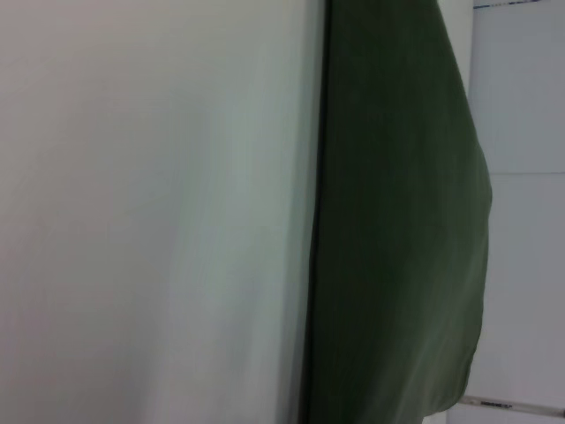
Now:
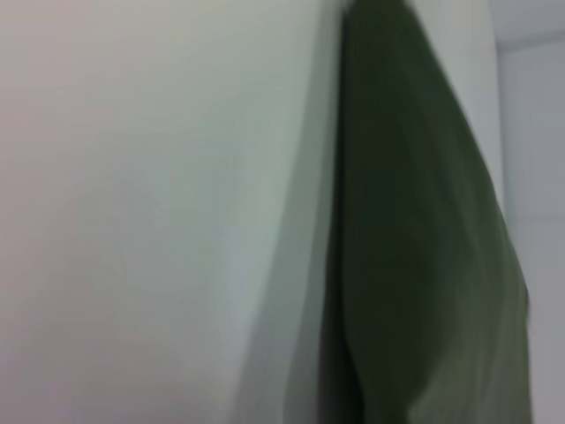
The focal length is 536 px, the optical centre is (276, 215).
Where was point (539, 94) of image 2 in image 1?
[508, 59]
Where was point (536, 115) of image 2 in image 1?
[503, 79]
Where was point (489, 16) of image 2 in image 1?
out of view
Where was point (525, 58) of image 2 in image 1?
[498, 21]
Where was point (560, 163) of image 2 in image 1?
[520, 128]
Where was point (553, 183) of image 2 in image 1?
[512, 147]
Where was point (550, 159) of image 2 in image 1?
[512, 123]
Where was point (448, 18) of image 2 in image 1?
out of view
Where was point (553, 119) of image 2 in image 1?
[518, 84]
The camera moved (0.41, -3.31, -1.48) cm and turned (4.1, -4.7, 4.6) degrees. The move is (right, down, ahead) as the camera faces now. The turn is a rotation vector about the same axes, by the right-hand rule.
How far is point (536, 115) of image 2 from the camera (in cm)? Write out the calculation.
Match in image 1: (503, 79)
Lens distortion: small
Corrected for the turn = (503, 79) rotated by (-4.1, 4.7, -4.6) degrees = (542, 95)
Disparity in y = 95 - 115 = -20 px
Pixels from centre = 95 - 215 = -120 px
Depth = (focal length * move down - pixels from centre * move ahead) / disparity = (536 * (-3.31) - (-120) * (-1.48)) / (-20) = (-1774.16 - 177.6) / (-20) = -1951.76 / (-20) = 97.6 cm
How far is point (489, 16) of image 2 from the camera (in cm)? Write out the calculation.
Match in image 1: out of view, so can't triangulate
Depth ≈ 93.9 cm
